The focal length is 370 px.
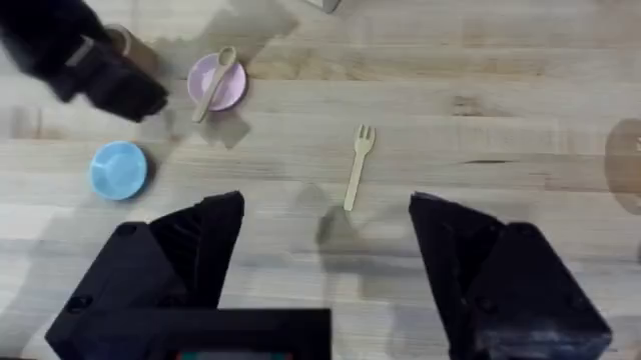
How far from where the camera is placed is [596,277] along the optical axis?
1.396 feet

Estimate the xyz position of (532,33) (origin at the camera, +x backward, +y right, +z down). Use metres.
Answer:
(-0.470, 0.266, -0.182)

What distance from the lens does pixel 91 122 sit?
0.504m

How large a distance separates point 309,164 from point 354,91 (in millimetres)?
112

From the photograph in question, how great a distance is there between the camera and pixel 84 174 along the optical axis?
1.625 ft

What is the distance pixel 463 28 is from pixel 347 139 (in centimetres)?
21.1

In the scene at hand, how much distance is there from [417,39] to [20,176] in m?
0.569

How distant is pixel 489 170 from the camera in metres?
0.451

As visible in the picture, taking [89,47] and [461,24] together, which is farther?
[461,24]

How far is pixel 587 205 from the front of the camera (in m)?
0.437

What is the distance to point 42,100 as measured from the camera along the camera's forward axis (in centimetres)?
51.5

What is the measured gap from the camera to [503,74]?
46.6cm

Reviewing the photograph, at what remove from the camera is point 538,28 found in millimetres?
470

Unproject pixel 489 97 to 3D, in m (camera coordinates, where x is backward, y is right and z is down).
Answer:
(-0.463, 0.208, -0.098)

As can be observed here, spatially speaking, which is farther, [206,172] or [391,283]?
[206,172]

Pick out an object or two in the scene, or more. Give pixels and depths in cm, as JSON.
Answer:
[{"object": "wooden spoon", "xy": [212, 84], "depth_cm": 49.1}, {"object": "light-blue plate", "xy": [118, 170], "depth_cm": 48.7}, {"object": "wooden fork", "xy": [358, 165], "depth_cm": 46.2}]

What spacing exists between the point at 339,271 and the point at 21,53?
1.205 feet
